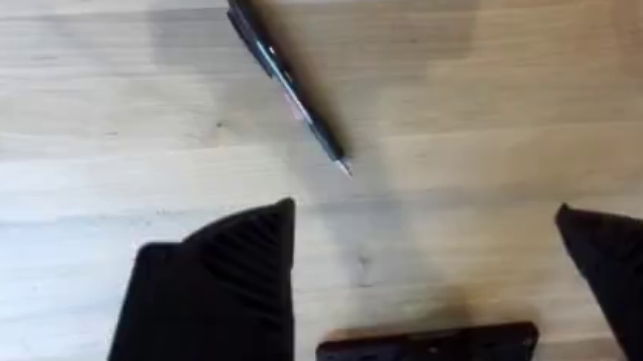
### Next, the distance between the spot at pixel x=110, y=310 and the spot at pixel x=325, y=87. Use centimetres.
24.1 cm

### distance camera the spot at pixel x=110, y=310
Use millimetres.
430 mm

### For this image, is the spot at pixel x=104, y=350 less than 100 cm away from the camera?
yes

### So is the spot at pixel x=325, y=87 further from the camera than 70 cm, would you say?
no

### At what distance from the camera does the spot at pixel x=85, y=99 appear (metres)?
0.344 m

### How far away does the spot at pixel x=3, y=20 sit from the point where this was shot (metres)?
0.315 m

